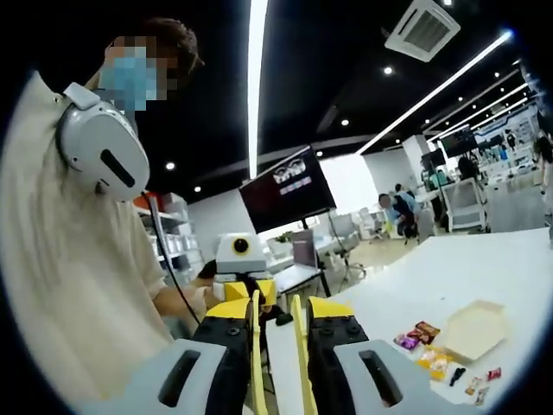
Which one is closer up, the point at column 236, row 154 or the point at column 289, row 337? The point at column 289, row 337
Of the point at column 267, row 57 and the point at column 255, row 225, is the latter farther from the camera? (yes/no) No
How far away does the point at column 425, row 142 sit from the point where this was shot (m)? ~4.5 metres
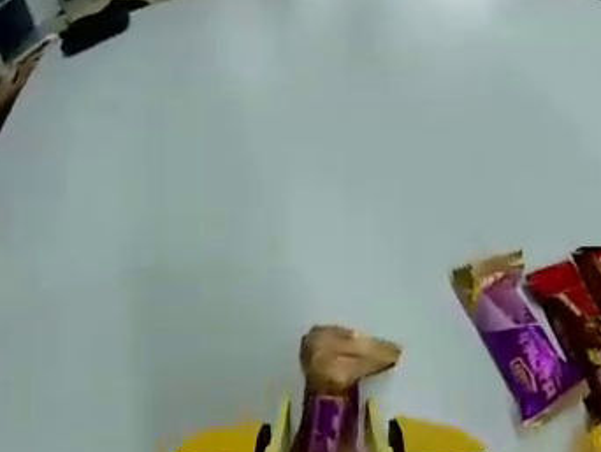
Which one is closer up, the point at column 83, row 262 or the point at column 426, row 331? The point at column 426, row 331
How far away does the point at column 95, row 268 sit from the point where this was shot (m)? ~0.2 metres
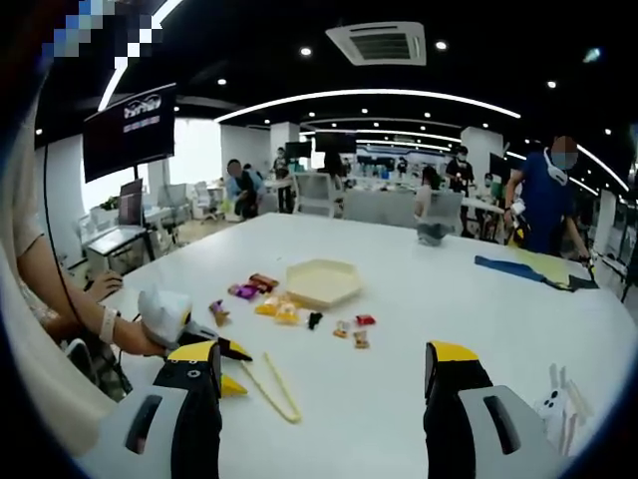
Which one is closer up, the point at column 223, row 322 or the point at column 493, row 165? The point at column 223, row 322
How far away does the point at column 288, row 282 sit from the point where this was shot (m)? ~0.5 metres
